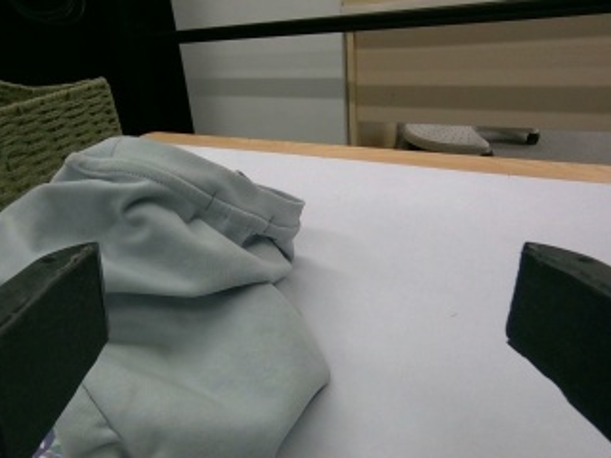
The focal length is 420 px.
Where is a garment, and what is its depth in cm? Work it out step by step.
Location: (209, 374)
Endpoints: (11, 206), (300, 409)
Size in the image = √((300 - 11)² + (409 - 206)²) = 353 px
Real size ≈ 18.1 cm
Depth = focal length · real size / size in the image = 420 · 18.1 / 353 = 21.5 cm
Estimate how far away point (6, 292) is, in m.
0.07
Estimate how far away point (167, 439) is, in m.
0.18
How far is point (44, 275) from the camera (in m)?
0.08
